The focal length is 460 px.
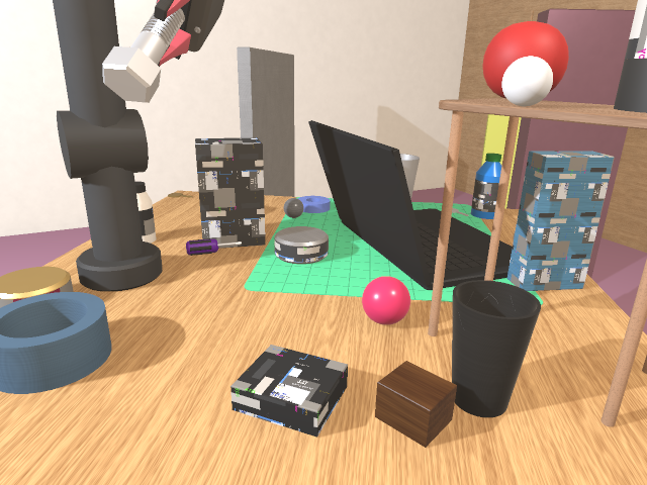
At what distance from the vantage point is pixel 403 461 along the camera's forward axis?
0.35 meters

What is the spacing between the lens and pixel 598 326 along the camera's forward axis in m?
0.55

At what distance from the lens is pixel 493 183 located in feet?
3.01

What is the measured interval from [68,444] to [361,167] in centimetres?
46.9

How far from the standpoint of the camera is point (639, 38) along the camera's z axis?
35.6 cm

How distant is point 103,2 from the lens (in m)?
0.52

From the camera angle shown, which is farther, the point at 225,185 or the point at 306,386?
the point at 225,185

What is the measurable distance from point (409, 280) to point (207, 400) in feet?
1.12

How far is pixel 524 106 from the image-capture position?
0.39m

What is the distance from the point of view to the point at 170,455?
0.36m

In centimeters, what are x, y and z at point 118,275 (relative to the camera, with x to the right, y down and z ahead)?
(-26.3, 4.2, 60.6)

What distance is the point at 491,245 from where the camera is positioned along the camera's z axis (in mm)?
562

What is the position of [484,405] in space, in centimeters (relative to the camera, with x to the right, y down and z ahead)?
(13.8, 14.0, 39.4)

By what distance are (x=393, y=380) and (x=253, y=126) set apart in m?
1.46

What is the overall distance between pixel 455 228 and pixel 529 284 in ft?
0.77

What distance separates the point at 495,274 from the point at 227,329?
0.38 metres

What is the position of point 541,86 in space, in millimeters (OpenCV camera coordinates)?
(175, -125, 367)

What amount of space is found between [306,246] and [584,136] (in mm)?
1785

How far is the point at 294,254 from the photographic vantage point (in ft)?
2.29
